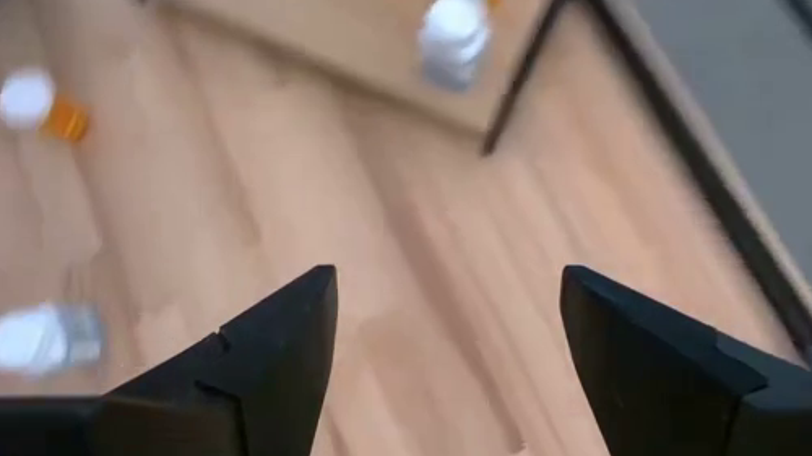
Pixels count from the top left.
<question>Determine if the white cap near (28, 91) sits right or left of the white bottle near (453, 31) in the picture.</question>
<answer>left</answer>
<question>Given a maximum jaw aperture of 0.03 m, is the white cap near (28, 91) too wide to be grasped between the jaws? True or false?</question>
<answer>true</answer>
